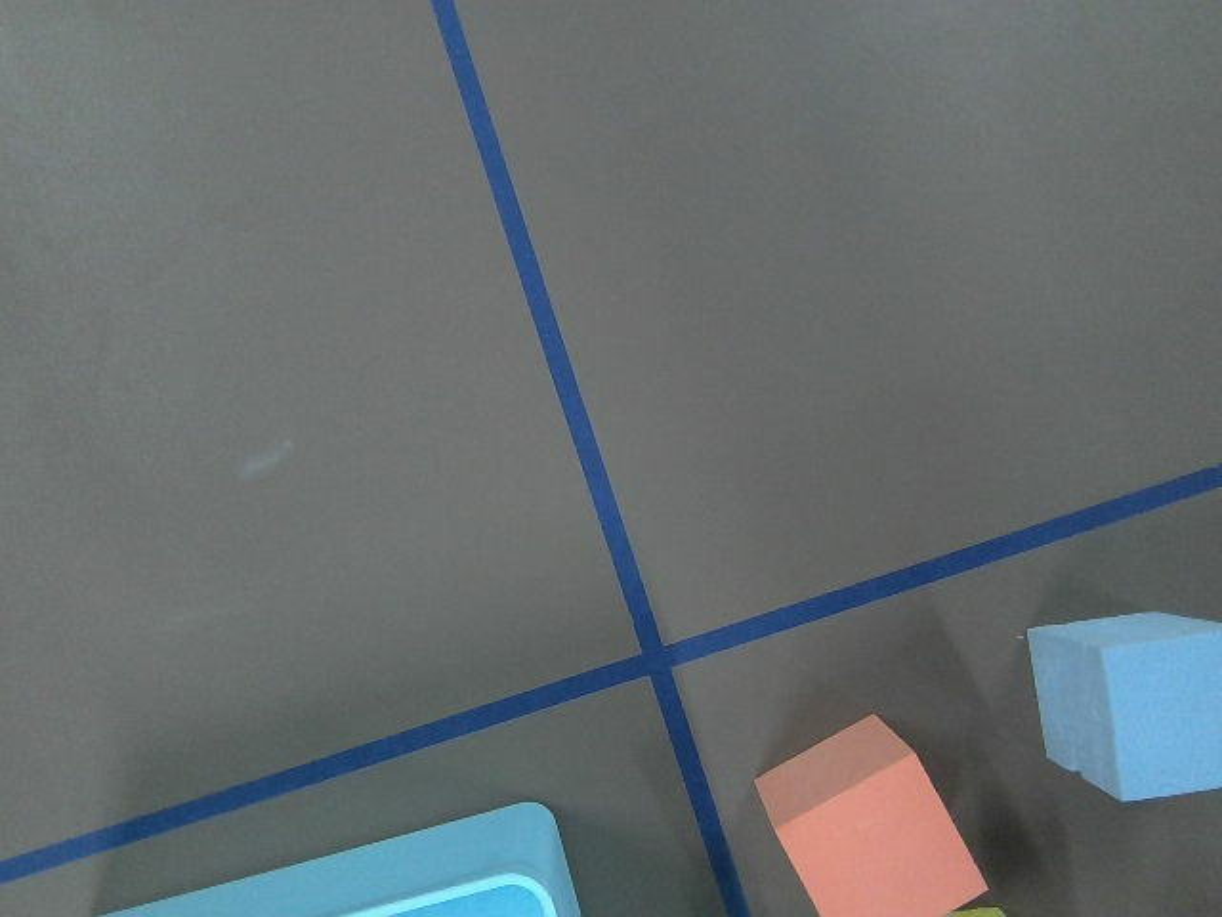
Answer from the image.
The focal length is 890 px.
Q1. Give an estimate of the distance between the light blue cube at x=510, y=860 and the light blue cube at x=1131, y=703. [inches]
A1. 9 inches.

